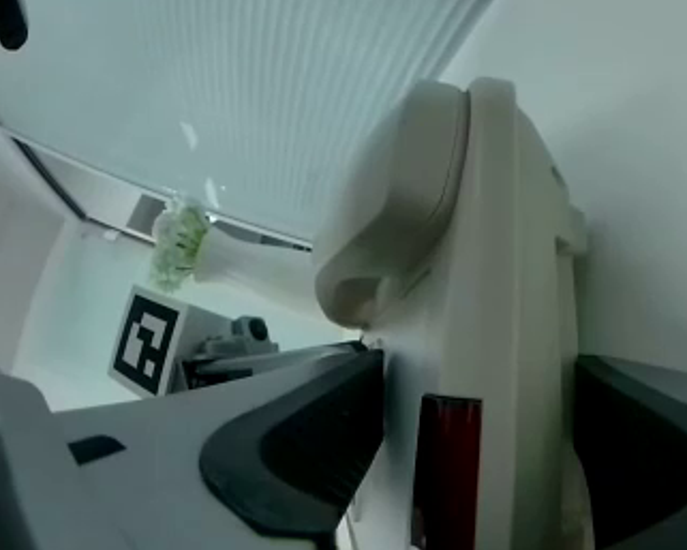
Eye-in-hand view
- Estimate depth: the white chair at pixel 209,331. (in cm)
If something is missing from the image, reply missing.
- missing
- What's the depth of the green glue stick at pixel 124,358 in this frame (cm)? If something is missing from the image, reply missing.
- missing
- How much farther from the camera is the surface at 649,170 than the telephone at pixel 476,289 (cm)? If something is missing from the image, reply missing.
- 2.3 cm.
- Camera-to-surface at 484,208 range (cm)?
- 6.3 cm.
